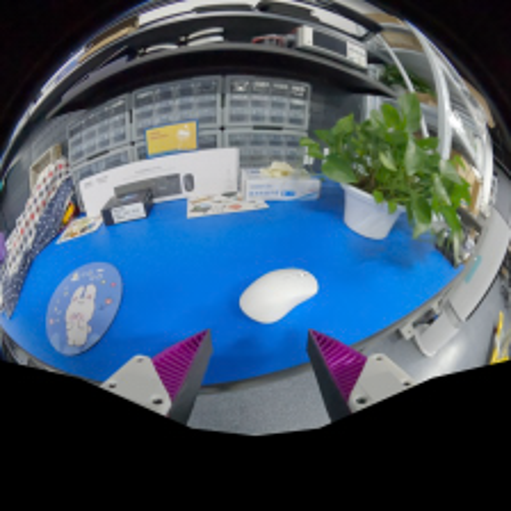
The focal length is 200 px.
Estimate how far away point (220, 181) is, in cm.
54.8
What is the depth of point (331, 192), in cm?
63.1
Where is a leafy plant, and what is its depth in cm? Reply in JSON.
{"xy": [382, 156], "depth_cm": 24.9}
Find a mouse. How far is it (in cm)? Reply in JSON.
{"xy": [274, 295], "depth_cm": 24.6}
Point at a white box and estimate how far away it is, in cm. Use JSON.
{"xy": [254, 185], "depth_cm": 50.3}
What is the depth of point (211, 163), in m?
0.507
